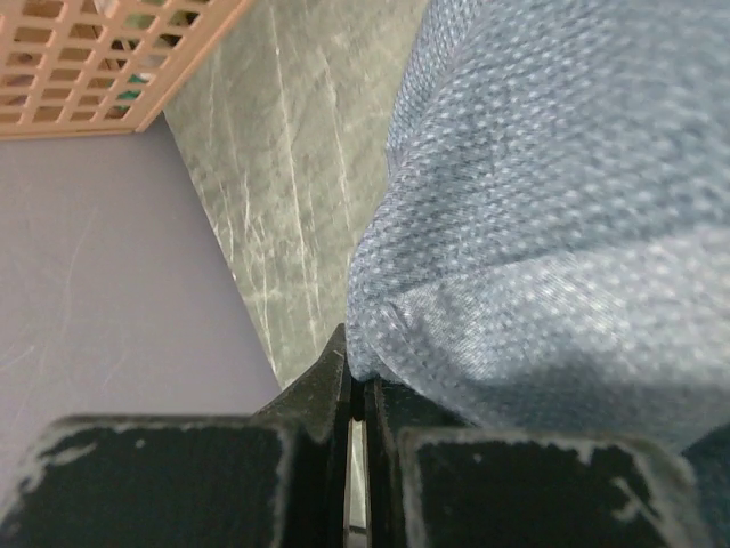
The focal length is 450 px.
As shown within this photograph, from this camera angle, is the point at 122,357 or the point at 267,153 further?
the point at 122,357

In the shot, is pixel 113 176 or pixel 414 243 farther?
pixel 113 176

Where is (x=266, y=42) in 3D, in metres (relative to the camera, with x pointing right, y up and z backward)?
(-0.051, 0.123, -0.233)

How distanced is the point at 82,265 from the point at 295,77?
0.187m

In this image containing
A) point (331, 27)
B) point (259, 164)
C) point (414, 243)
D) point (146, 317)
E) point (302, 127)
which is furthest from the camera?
point (146, 317)

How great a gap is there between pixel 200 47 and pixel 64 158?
126 millimetres

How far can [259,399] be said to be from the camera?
13.86 inches

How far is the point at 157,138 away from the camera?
343 mm

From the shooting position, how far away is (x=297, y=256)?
0.885 feet

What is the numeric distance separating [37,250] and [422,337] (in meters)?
0.288

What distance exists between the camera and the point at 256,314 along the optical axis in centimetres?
31.7

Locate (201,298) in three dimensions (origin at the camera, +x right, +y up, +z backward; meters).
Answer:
(-0.123, -0.016, -0.339)

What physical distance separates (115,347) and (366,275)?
0.881ft

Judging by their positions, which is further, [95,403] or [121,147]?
[121,147]

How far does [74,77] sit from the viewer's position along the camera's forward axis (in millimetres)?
244

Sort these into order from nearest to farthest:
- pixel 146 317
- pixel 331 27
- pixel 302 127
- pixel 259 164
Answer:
pixel 331 27 < pixel 302 127 < pixel 259 164 < pixel 146 317

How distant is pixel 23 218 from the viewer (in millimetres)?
273

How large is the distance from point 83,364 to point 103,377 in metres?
0.014

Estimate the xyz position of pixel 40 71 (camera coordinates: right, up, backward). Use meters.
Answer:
(-0.166, 0.105, -0.226)

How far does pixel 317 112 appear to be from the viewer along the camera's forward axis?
0.226 meters

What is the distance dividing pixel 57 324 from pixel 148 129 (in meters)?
0.160

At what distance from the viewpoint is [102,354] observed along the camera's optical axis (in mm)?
286

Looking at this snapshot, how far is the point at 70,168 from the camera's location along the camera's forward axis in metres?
0.297
